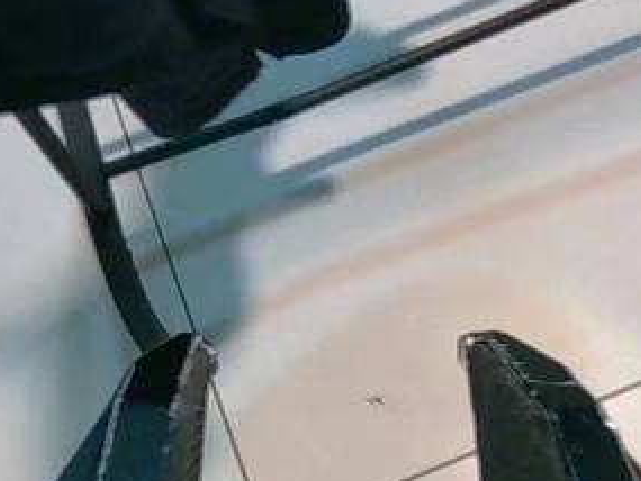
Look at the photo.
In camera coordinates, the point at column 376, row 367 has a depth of 83.3 centimetres.
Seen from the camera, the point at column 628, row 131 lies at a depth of 86.7 centimetres.
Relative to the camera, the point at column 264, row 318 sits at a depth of 86.1 centimetres.
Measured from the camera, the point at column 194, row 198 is 92.3 centimetres away.
